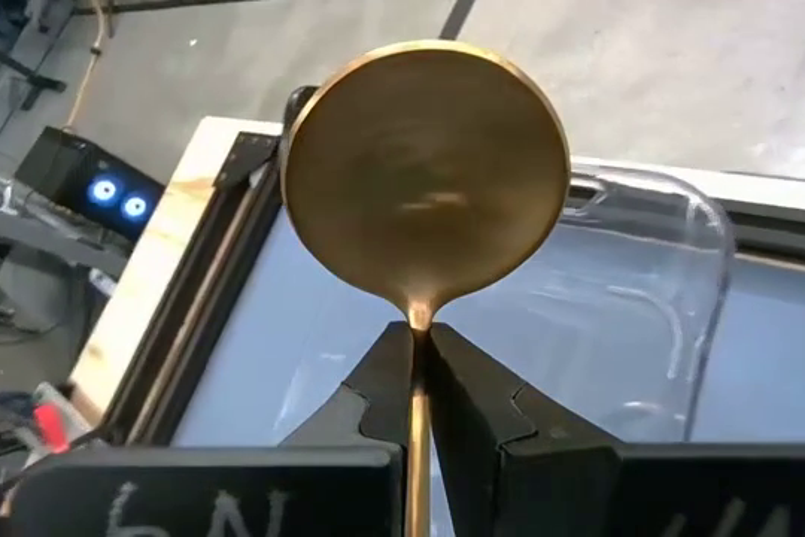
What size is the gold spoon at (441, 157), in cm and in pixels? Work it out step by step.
Actual size ≈ 5.9 cm
Opposite edges: (319, 260), (532, 82)
Size in the image = √((532 − 319)² + (260 − 82)²) = 278 px
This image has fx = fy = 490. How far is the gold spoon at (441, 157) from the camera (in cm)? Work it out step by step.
Depth = focal length × actual size / size in the image = 490 × 5.9 / 278 = 10.4 cm
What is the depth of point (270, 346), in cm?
37.4
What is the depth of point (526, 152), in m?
0.10
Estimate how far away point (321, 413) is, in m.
0.07
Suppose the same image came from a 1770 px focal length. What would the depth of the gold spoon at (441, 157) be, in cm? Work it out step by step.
Depth = focal length × actual size / size in the image = 1770 × 5.9 / 278 = 37.6 cm
